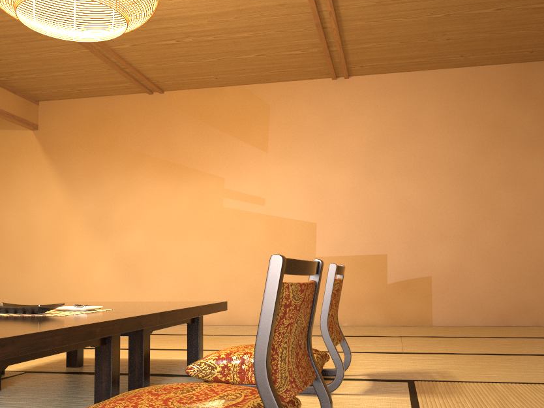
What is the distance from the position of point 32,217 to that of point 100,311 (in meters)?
4.51

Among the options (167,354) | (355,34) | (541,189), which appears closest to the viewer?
(167,354)

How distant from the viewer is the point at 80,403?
2.28 metres

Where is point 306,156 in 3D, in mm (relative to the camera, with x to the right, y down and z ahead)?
(349, -484, 5911)

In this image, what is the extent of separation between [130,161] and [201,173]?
2.71 feet

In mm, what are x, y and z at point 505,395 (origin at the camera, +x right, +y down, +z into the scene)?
(948, 777, 2330)

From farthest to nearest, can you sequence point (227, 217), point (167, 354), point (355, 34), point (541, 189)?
1. point (227, 217)
2. point (541, 189)
3. point (355, 34)
4. point (167, 354)

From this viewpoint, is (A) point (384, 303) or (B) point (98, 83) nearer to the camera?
(A) point (384, 303)

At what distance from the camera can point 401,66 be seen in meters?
5.65

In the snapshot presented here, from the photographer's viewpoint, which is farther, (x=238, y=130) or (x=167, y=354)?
(x=238, y=130)

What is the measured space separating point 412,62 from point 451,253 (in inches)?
73.1

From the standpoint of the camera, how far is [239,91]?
20.2 feet

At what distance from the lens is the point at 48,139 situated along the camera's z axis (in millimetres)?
6534

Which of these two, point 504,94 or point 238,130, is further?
point 238,130

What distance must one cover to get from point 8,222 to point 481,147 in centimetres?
513

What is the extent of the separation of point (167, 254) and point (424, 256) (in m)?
2.62

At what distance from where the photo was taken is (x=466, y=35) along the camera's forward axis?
195 inches

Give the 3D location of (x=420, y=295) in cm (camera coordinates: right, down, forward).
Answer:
(142, 88, 552)

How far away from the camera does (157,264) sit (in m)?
6.10

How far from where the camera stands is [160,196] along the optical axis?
6.18 metres

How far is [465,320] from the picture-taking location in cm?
541

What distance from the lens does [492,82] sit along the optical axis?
18.5 ft

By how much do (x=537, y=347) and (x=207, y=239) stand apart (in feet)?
10.9
